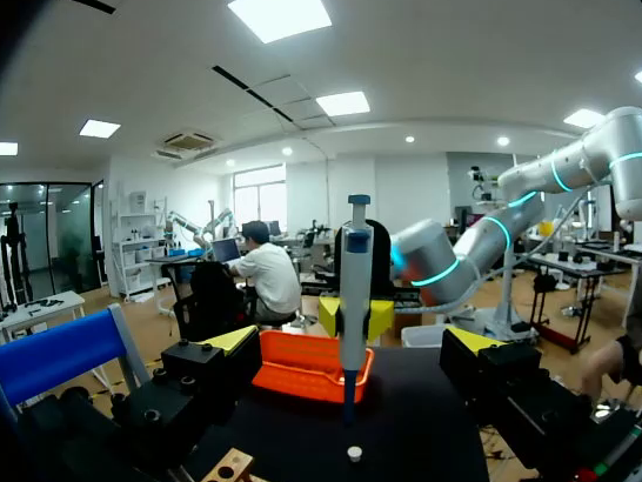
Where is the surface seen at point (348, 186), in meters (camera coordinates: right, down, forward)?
(0.591, -1.190, 5.326)

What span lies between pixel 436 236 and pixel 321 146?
4.545 m

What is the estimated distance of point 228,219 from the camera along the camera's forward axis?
11.605ft

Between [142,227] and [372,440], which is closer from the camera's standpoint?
[372,440]

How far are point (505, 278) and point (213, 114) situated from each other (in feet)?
12.657

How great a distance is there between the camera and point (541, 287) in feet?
7.456

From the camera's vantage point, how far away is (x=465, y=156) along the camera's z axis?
4.576 meters

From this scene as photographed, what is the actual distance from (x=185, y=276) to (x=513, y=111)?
418.1cm

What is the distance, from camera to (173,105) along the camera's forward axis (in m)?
2.283

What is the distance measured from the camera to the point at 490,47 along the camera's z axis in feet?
4.255

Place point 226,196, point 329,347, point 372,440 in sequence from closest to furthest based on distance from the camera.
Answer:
point 372,440 → point 329,347 → point 226,196

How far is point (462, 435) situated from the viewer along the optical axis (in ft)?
0.929

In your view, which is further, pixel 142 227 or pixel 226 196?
pixel 226 196

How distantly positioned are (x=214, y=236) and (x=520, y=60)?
159.94 inches

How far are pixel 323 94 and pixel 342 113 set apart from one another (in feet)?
1.782

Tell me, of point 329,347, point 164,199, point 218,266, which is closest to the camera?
point 329,347

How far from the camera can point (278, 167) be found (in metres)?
5.816

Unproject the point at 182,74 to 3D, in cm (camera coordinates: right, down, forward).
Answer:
(-139.5, -157.8, 174.2)

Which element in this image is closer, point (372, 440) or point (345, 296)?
point (345, 296)

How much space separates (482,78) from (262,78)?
2.355 metres

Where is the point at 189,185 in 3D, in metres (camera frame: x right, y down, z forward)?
(-3.082, -1.272, 5.151)

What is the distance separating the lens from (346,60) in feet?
6.256

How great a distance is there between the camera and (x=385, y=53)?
1.755 metres
